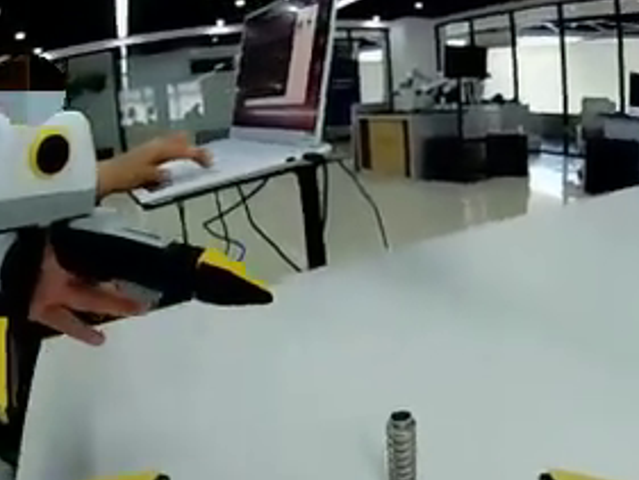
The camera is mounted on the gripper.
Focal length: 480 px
(1) Ranking pixel (349, 342) and the laptop seen at (285, 64) by distance from the camera, which comes out farther? Tell me briefly.
Solution: The farther one is the laptop seen at (285, 64).
(2) depth of pixel (328, 32)
A rough figure will do. Tell me briefly.
Solution: Approximately 616 millimeters.
(3) If I'm looking through this camera, how far away is pixel (499, 98)? A rough figure will do. Tell me briefly.
Solution: Pixel (499, 98) sits about 5208 millimeters away.
